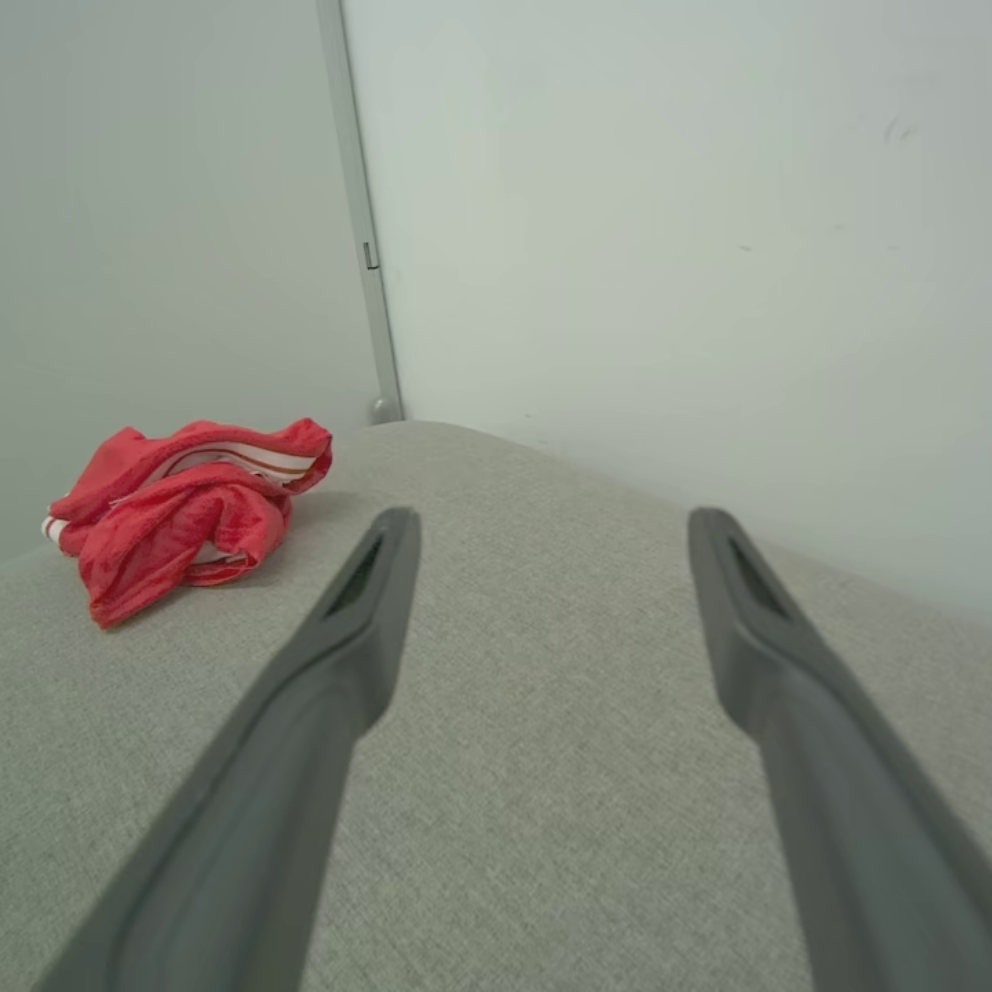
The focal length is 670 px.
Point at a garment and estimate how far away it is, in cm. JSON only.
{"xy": [170, 518], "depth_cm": 39.1}
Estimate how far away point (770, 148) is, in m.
0.521
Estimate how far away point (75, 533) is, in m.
0.399
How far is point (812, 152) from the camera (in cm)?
50.0
